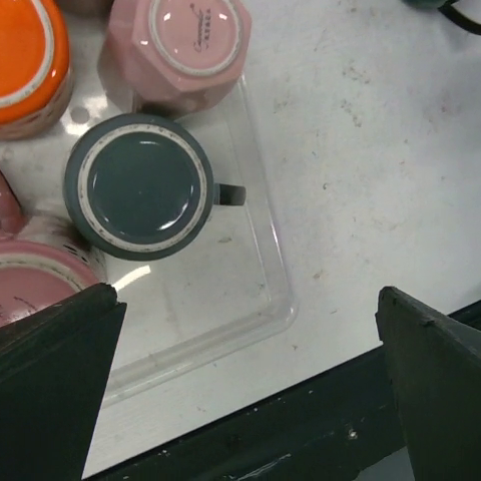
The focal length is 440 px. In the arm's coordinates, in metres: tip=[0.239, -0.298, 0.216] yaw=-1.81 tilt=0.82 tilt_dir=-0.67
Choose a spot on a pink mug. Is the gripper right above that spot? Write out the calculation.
Pink mug: pixel (176, 39)
Where the gripper would land: (174, 246)
Gap right in the image: about -0.001 m
Gap up in the image: about 0.107 m
Image right, in the arm's axes = (cos(yaw), sin(yaw)) = (cos(-1.81), sin(-1.81)) = (-0.237, -0.972)
Image up, in the arm's axes = (-sin(yaw), cos(yaw)) = (0.972, -0.237)
Move = gap right * image right + gap up * image up = -0.001 * (-0.237, -0.972) + 0.107 * (0.972, -0.237) = (0.104, -0.024) m
New position = tip + move = (0.239, -0.298) + (0.104, -0.024) = (0.343, -0.322) m
Length of the move = sqrt(0.104^2 + (-0.024)^2) = 0.107 m
Lined up (within 0.02 m)? 0.107 >= 0.02, so no
